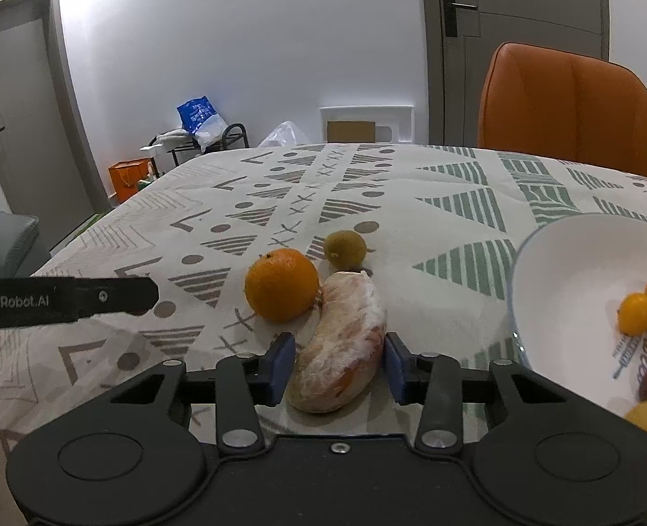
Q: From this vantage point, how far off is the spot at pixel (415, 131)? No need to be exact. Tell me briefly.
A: I'd estimate 151cm.
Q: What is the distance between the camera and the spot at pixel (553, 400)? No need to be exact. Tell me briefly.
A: Roughly 6cm from the viewpoint.
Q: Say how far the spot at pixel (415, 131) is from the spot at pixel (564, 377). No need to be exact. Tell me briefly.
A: Around 158cm.
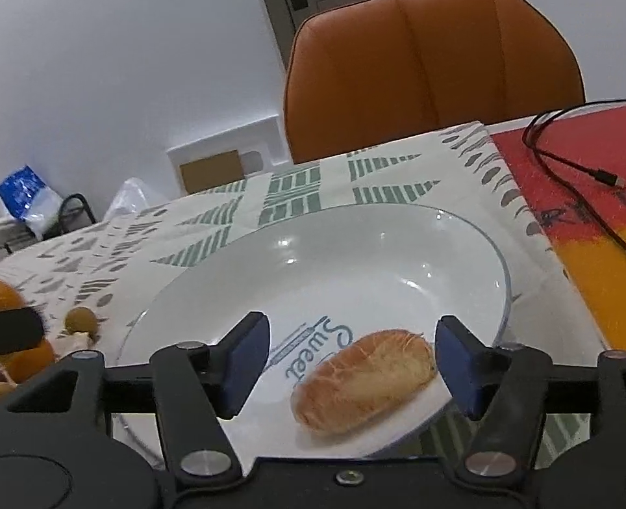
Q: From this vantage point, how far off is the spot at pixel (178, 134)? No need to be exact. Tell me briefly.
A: I'd estimate 178cm.
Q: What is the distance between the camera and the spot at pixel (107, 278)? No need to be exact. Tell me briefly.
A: Roughly 41cm from the viewpoint.
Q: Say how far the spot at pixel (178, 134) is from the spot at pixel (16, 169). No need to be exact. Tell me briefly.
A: Around 85cm.
